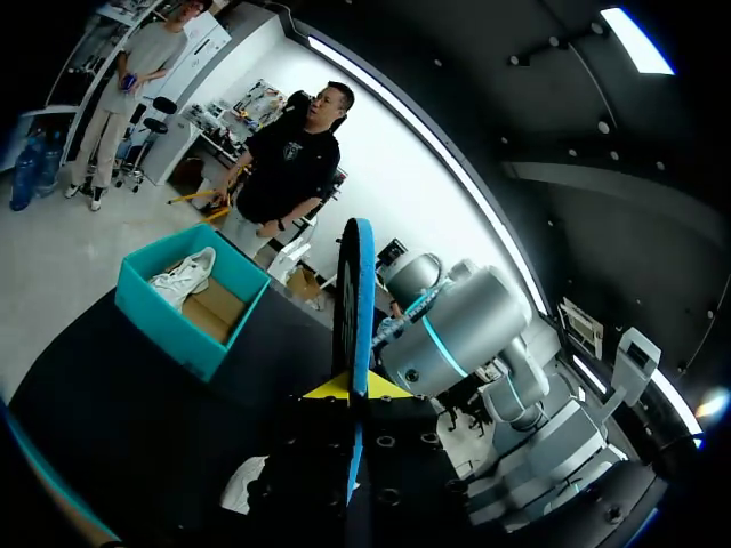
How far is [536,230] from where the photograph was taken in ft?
9.663

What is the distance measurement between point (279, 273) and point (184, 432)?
2237mm

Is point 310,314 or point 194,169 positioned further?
point 194,169

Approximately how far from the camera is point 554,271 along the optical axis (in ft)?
10.578

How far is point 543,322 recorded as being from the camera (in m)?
4.032

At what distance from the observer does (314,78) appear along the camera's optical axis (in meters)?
2.305

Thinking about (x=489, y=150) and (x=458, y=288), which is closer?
(x=458, y=288)

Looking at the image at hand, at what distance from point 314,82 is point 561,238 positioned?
4320 mm

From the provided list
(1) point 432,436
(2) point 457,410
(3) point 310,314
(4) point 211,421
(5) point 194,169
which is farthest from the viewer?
(2) point 457,410

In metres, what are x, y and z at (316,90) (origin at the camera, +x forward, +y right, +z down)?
(2.381, -0.583, -2.446)

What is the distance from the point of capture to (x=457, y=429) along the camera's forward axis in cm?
293.0

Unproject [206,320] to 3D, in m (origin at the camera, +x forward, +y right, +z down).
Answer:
(0.557, -0.428, 0.112)

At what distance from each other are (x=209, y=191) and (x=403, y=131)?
253.8 centimetres

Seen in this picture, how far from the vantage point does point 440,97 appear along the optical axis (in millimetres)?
2214

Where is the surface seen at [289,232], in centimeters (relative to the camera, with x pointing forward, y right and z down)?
(302.9, -95.1, -62.0)

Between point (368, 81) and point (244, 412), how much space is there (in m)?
3.123

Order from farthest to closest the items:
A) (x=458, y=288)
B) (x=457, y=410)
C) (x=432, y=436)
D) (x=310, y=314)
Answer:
1. (x=457, y=410)
2. (x=310, y=314)
3. (x=458, y=288)
4. (x=432, y=436)

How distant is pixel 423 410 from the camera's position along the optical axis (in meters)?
0.080

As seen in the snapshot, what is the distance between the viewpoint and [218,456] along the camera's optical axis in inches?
12.23

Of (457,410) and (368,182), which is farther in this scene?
(457,410)

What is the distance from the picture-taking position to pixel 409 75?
208.5 cm

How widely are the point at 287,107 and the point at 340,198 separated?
4.416ft

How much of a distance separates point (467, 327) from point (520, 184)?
3.487 metres
